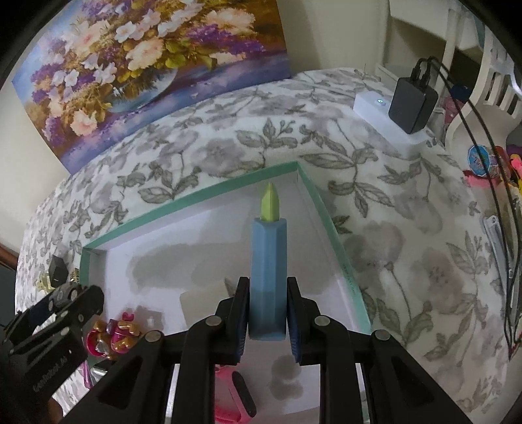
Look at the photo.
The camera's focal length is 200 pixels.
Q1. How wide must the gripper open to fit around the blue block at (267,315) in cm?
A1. About 1.7 cm, judging by the image.

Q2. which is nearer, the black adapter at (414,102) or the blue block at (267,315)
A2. The blue block is nearer.

